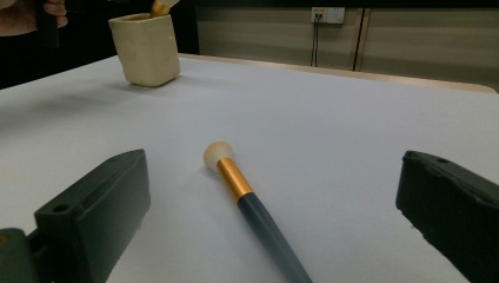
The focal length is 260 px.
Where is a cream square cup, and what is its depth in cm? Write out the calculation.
Location: (142, 34)
Endpoints: (119, 56), (175, 42)
Apparent span = sqrt((175 - 119)^2 + (56 - 42)^2) = 58 px
True span ≈ 9.5 cm
Depth = focal length * true span / apparent span = 260 * 9.5 / 58 = 42.6 cm
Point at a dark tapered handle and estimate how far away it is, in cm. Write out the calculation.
Location: (259, 218)
Endpoints: (264, 247), (282, 235)
Apparent span = sqrt((282 - 264)^2 + (247 - 235)^2) = 22 px
True span ≈ 1.4 cm
Depth = focal length * true span / apparent span = 260 * 1.4 / 22 = 16.5 cm
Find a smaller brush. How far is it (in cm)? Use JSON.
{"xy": [219, 155], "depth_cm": 23.0}
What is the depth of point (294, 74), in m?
0.464
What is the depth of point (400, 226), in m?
0.180
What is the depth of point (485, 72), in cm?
122.7
